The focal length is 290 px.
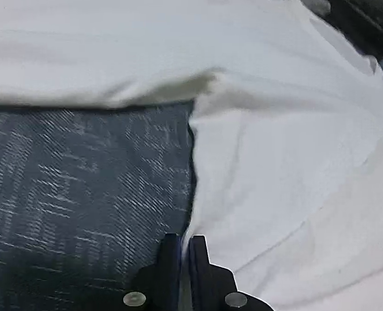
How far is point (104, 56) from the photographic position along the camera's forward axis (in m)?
0.152

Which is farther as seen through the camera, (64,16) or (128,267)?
(64,16)

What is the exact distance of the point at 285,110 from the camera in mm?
207

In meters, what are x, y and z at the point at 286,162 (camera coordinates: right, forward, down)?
(0.062, 0.182, 0.004)

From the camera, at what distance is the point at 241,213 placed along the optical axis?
0.487ft

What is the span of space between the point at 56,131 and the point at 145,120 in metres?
0.049

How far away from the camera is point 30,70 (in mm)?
128

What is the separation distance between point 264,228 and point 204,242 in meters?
0.046

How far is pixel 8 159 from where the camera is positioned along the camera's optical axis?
11.4 cm

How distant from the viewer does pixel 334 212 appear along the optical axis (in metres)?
0.181

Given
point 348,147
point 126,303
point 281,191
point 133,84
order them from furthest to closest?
point 348,147
point 281,191
point 133,84
point 126,303

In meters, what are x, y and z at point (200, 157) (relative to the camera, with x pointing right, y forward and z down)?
(0.005, 0.153, 0.001)

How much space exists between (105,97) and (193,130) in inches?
2.07

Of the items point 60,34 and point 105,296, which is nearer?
point 105,296

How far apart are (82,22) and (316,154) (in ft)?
0.620

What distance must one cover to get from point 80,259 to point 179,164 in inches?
2.79

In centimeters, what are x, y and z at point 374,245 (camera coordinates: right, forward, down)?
(14.3, 18.3, 6.8)

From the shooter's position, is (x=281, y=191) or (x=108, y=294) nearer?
(x=108, y=294)

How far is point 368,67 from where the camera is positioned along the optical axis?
1.289 feet

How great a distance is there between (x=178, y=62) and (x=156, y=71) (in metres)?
0.026

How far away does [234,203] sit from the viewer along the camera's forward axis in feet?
0.490

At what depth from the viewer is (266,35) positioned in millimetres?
257

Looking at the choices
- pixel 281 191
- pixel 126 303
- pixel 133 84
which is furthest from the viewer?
pixel 281 191
